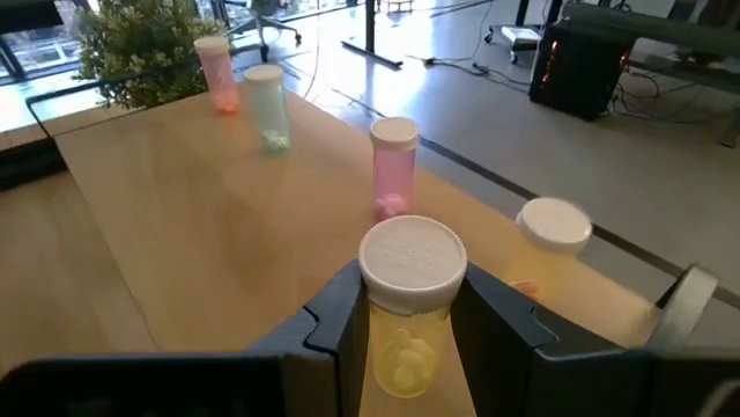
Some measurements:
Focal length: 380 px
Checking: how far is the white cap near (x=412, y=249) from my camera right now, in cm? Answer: Around 9.1 centimeters.
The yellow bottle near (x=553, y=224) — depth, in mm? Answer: 143 millimeters.
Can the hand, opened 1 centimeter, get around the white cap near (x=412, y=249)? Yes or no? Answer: no
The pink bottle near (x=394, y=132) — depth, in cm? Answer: About 19.5 centimeters.
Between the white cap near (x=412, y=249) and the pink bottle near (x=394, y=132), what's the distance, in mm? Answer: About 116 millimeters.
